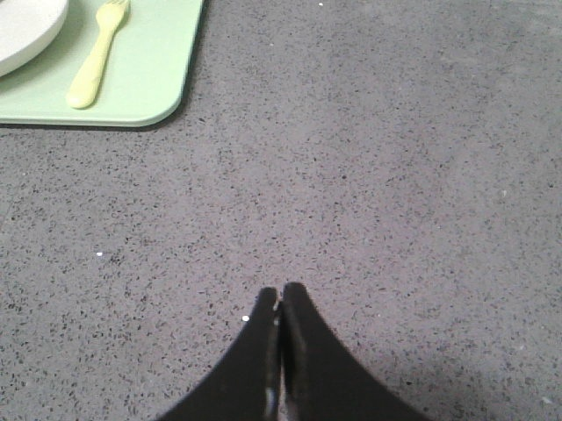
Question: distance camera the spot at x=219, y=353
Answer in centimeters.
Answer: 24.5 centimeters.

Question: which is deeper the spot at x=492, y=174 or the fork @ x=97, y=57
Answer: I think the fork @ x=97, y=57.

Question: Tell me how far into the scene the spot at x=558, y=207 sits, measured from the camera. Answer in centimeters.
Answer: Depth: 30.1 centimeters.

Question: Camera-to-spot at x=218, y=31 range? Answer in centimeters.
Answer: Its depth is about 41.8 centimeters.

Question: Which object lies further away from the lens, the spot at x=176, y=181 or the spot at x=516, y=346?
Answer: My answer is the spot at x=176, y=181.

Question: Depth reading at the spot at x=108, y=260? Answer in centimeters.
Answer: I'd say 27.9 centimeters.

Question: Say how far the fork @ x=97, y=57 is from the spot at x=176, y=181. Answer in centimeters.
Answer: It comes to 16.3 centimeters.

